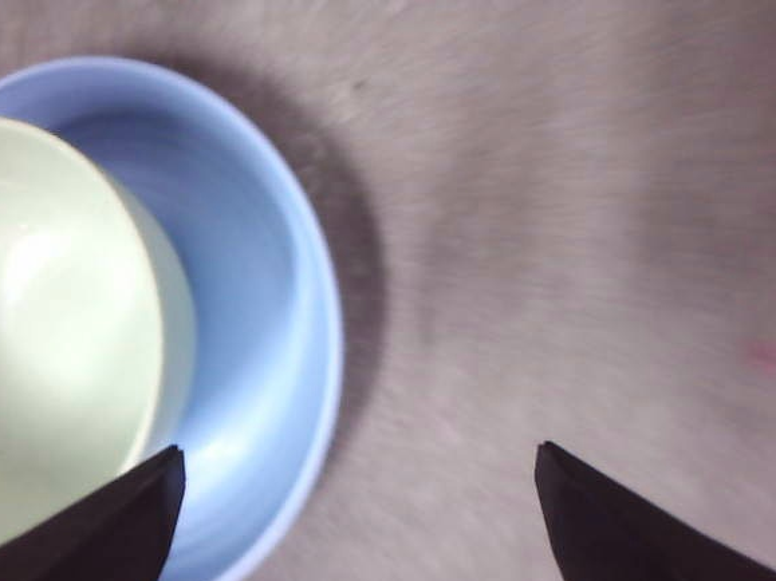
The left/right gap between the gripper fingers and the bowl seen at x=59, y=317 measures 12.1 centimetres to the left.
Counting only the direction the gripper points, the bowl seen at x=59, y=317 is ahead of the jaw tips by 12.3 centimetres.
